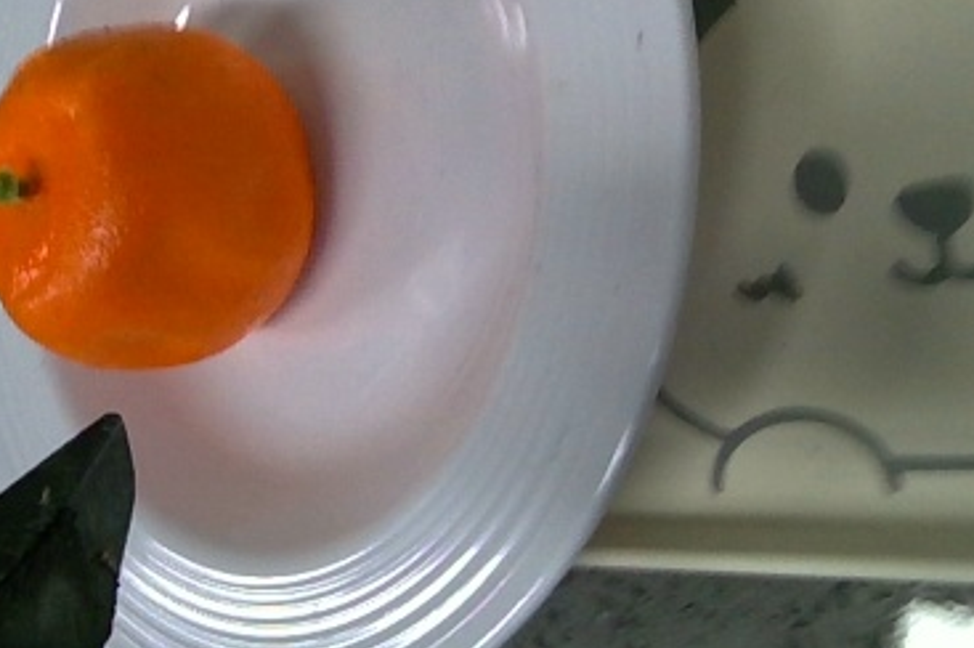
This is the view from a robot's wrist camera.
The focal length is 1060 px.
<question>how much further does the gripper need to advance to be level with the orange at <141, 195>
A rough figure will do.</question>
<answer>97 mm</answer>
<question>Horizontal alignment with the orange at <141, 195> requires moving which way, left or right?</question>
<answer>Left</answer>
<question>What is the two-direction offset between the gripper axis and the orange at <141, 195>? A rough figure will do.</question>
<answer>69 mm left, then 28 mm down</answer>
